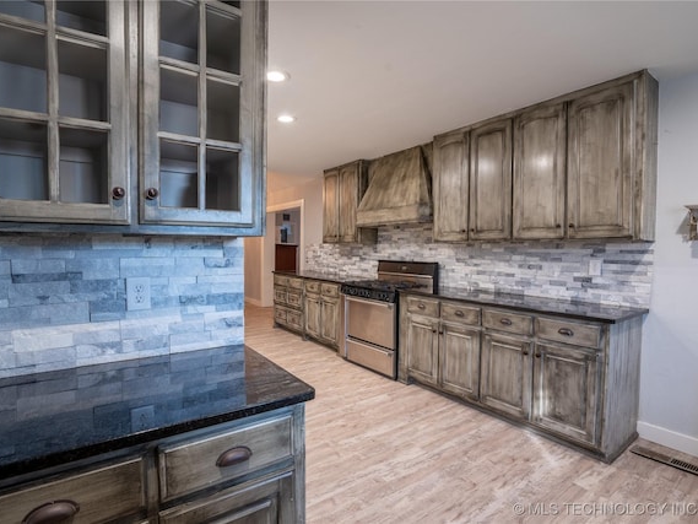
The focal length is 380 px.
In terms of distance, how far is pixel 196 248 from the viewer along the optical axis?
62.5 inches

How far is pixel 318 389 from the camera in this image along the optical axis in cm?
359

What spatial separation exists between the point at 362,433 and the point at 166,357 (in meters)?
1.77

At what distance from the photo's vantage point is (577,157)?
2.71m

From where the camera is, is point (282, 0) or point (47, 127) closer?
point (47, 127)

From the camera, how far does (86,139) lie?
1193mm

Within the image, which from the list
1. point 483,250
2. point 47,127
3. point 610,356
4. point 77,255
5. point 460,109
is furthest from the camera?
point 483,250

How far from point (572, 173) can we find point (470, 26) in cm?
140

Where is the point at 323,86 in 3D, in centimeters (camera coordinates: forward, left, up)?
(267, 18, 125)

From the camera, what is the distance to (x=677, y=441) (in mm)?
2563

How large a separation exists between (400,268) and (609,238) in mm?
2251

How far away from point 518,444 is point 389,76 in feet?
8.78

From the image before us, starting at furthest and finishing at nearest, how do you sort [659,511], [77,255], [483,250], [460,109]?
1. [483,250]
2. [460,109]
3. [659,511]
4. [77,255]

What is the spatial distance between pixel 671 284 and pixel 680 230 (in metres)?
0.36

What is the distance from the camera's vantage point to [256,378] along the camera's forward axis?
130 cm

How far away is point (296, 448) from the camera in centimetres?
122

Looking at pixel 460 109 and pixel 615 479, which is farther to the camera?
pixel 460 109

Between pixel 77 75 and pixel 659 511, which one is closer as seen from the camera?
pixel 77 75

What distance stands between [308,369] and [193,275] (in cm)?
285

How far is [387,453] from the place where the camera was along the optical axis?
252 cm

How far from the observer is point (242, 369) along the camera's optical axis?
4.52 ft

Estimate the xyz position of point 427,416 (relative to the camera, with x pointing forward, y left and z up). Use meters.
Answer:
(3.07, -0.64, -1.26)

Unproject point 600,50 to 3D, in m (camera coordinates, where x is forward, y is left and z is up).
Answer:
(2.17, -1.44, 1.21)
